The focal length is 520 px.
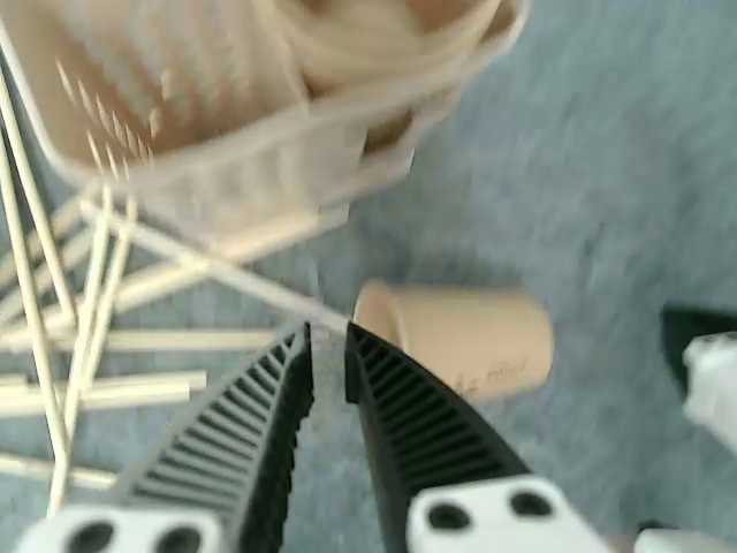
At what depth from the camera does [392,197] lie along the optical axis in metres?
0.280

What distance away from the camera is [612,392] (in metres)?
0.298

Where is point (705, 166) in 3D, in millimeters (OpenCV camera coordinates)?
(195, -61, 296)

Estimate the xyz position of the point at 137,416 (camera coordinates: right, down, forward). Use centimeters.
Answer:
(-11.5, 7.4, 27.3)

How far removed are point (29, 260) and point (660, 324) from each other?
34.1cm

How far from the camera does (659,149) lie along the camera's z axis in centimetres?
29.3

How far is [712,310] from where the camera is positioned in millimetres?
283

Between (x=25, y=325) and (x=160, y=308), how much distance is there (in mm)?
68

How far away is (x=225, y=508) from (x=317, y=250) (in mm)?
203

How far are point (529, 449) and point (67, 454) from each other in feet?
0.808

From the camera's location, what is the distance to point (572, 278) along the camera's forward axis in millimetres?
293

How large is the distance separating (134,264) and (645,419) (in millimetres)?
294

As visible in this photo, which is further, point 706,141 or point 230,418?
point 706,141

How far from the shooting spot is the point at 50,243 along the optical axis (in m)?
0.268

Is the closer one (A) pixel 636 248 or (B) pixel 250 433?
(B) pixel 250 433

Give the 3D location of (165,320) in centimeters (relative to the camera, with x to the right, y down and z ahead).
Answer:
(-10.0, 2.4, 27.2)

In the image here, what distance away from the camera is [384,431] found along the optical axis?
0.318 ft

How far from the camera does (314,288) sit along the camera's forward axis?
0.278m

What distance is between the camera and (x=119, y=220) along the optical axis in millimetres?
269

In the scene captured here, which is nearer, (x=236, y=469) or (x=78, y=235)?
(x=236, y=469)

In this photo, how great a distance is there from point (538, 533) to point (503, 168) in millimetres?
239
